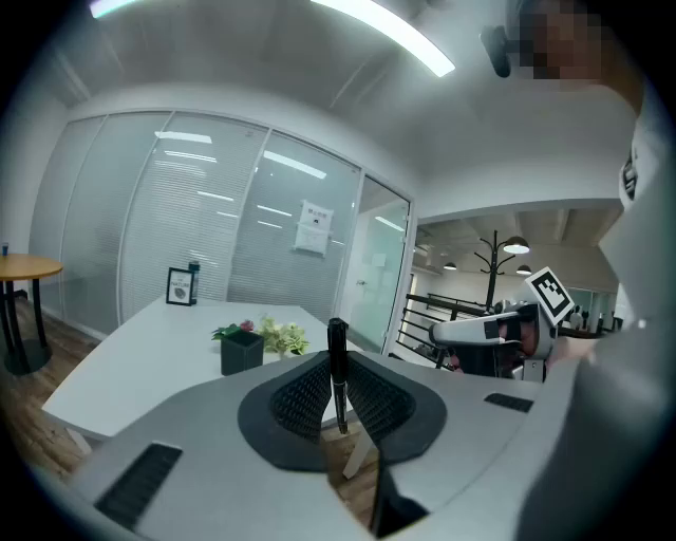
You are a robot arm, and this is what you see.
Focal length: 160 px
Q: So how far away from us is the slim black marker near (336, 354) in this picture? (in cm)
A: That's 10.4 centimetres.
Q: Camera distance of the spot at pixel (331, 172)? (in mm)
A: 1567 millimetres.
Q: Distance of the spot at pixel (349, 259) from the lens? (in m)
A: Looks like 1.717 metres.
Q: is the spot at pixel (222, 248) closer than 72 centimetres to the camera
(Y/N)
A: N
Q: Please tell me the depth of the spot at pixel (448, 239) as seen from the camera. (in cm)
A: The spot at pixel (448, 239) sits about 352.9 centimetres away.
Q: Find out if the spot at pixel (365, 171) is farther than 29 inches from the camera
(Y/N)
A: Y
